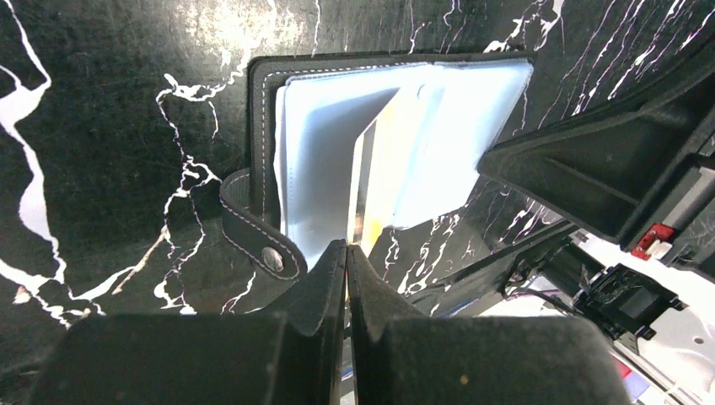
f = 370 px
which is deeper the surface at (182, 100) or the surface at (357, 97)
surface at (357, 97)
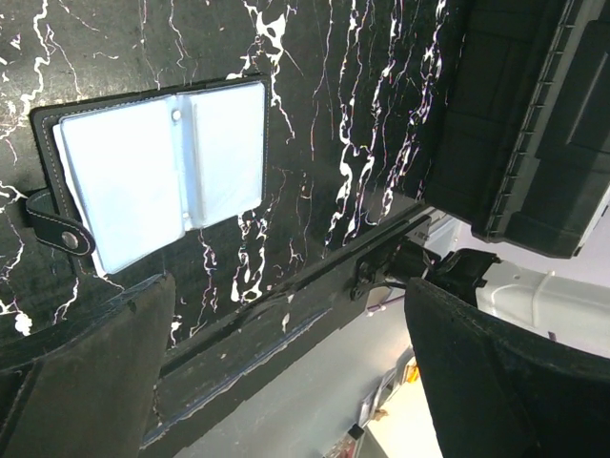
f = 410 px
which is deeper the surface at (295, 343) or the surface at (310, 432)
surface at (310, 432)
